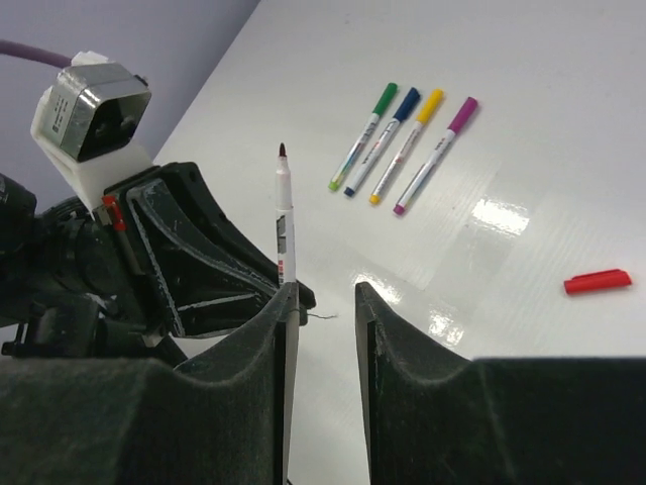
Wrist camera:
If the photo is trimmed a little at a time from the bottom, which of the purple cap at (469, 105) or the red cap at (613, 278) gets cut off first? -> The red cap.
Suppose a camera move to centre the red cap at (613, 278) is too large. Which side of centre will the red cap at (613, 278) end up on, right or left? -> Left.
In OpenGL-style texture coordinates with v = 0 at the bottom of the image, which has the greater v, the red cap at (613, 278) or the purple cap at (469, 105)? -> The purple cap.
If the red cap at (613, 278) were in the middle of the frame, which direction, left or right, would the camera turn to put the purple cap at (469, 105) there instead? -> Left.
